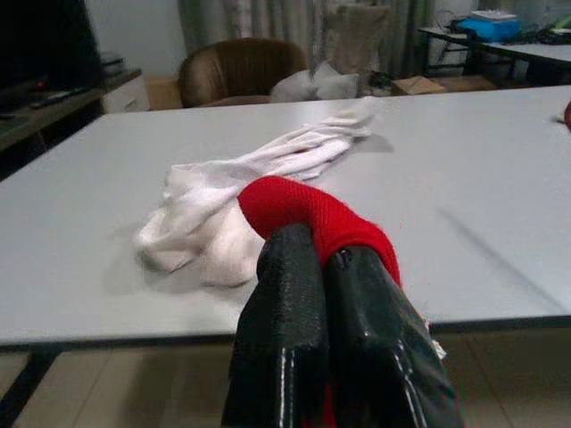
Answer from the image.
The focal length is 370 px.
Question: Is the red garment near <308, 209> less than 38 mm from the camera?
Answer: No.

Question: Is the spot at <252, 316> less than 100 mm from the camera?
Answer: Yes.

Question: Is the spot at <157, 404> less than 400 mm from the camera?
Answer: No.

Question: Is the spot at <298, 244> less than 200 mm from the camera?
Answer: Yes.

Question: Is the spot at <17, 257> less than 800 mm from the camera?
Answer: Yes.

